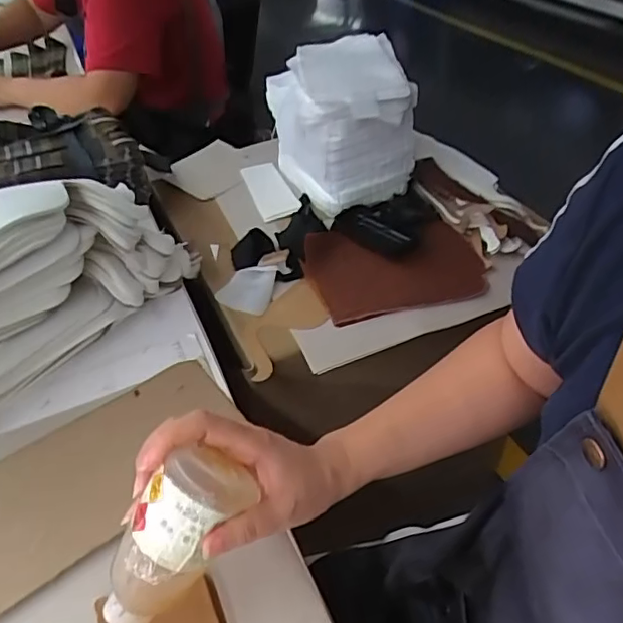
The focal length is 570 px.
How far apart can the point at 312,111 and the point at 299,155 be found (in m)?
0.070

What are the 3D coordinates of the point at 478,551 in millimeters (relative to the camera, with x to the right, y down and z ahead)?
(144, 207, 487)

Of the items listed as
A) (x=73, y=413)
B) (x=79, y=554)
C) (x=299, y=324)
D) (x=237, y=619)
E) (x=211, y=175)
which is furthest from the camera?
(x=211, y=175)

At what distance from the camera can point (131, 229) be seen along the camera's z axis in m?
0.585

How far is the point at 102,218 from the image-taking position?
0.566 metres

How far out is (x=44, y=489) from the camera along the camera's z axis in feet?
1.577

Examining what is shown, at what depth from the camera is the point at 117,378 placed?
1.849ft

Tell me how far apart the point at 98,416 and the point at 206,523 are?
0.793 feet

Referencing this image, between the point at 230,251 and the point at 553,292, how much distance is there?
505mm

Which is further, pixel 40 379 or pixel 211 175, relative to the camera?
pixel 211 175

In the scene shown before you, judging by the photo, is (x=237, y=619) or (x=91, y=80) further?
(x=91, y=80)

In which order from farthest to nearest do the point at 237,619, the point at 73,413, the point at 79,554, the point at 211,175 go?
the point at 211,175 → the point at 73,413 → the point at 79,554 → the point at 237,619

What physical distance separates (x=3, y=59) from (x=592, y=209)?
1.305 metres

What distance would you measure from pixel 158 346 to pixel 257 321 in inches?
4.49

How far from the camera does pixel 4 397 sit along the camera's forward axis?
0.523 metres

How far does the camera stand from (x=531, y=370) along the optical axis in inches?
16.96

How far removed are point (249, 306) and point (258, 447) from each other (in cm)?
30.3

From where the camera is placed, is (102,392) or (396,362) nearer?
(102,392)

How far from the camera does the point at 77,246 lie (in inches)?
21.32

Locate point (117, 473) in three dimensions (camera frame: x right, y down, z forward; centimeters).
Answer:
(-17.1, 14.2, 49.6)

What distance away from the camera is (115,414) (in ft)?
1.745

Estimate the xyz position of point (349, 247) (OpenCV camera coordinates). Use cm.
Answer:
(4.7, -7.9, 70.1)

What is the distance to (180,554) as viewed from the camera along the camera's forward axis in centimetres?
33.3
